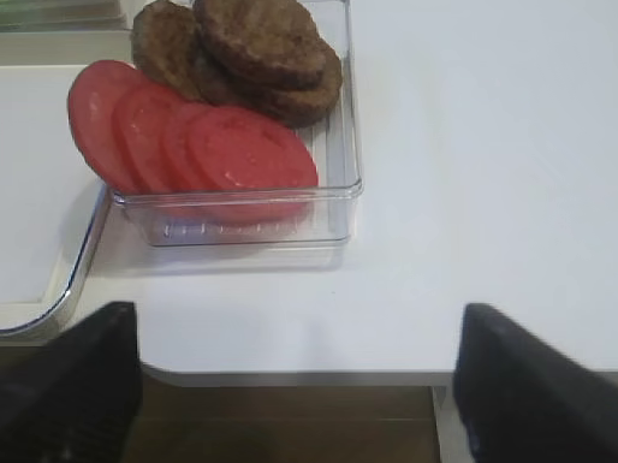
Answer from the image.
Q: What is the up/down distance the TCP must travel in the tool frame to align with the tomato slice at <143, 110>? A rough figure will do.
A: 7 millimeters up
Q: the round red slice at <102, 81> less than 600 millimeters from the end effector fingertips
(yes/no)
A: yes
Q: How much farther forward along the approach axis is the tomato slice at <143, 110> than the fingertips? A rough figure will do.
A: 223 millimeters
